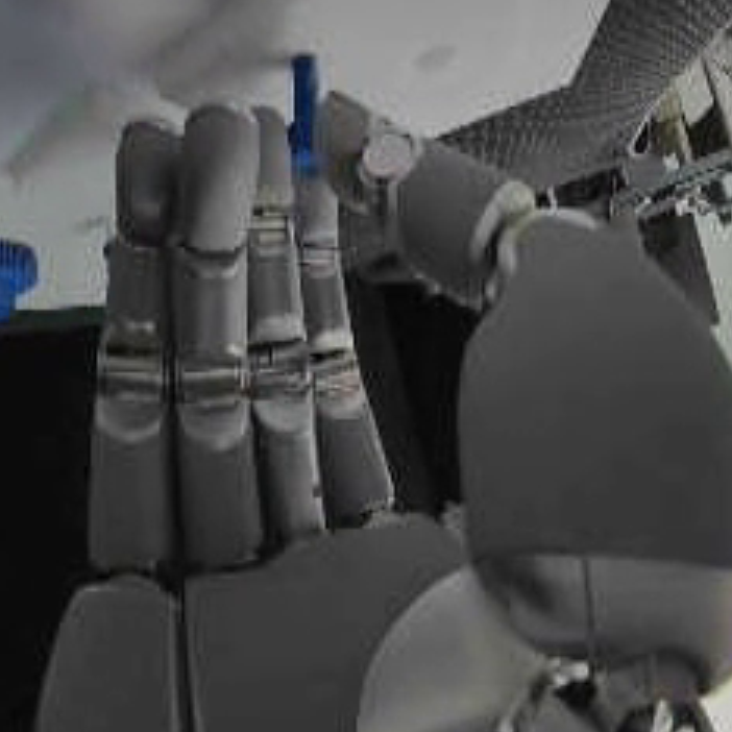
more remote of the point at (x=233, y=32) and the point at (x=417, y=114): point at (x=417, y=114)
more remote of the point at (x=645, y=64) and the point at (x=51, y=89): point at (x=645, y=64)
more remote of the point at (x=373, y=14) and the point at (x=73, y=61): point at (x=373, y=14)
